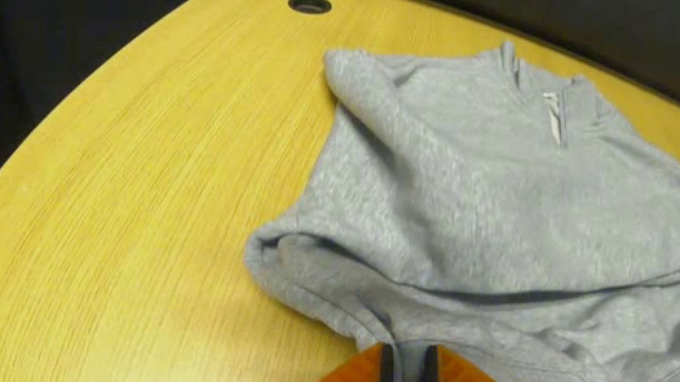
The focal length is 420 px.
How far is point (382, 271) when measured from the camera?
0.776 ft

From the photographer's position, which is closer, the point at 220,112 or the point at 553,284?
the point at 553,284

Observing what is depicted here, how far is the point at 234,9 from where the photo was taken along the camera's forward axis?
45.7 centimetres

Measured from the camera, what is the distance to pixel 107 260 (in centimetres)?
22.6

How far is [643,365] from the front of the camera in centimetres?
18.3

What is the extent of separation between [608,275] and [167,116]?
1.172 ft

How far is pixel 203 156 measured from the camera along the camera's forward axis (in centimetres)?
29.3

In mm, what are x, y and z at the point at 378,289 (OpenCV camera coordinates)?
(19, 60, 215)

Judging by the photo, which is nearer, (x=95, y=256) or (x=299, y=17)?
(x=95, y=256)

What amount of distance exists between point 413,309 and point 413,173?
9.3 cm

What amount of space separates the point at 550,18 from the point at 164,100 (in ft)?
1.598

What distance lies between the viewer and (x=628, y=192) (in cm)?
30.5

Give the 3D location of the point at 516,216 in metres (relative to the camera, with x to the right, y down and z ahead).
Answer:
(0.106, 0.018, 0.233)

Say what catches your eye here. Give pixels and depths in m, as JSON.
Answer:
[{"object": "tabletop", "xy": [107, 253], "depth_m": 0.228}, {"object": "grey sweatshirt", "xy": [495, 227], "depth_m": 0.222}]

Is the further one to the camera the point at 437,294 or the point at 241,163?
the point at 241,163

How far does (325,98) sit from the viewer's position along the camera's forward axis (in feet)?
1.180

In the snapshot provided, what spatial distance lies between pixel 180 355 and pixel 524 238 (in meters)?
0.210

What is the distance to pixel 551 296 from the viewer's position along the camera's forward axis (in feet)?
0.744
